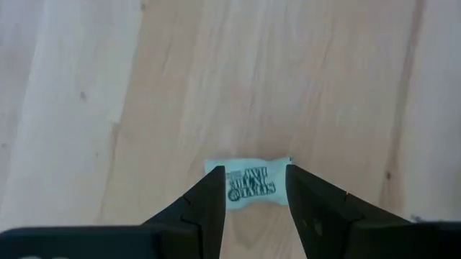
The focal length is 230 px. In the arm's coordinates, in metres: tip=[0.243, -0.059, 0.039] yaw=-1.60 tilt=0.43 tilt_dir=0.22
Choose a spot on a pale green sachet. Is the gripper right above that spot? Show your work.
Pale green sachet: at (255, 175)
Where the gripper would land: (256, 164)
Gap right in the image ~ -0.001 m
Gap up in the image ~ -0.008 m
Image right, in the arm's axes = (cos(yaw), sin(yaw)) = (cos(-1.60), sin(-1.60)) = (-0.029, -1.000)
Image up, in the arm's axes = (-sin(yaw), cos(yaw)) = (1.000, -0.029)
Move = gap right * image right + gap up * image up = -0.001 * (-0.029, -1.000) + (-0.008) * (1.000, -0.029) = (-0.008, 0.001) m
New position = tip + move = (0.243, -0.059) + (-0.008, 0.001) = (0.235, -0.058) m
Distance to move = sqrt((-0.008)**2 + 0.001**2) = 0.008 m
Lined up (within 0.02 m)? 0.008 < 0.02, so yes
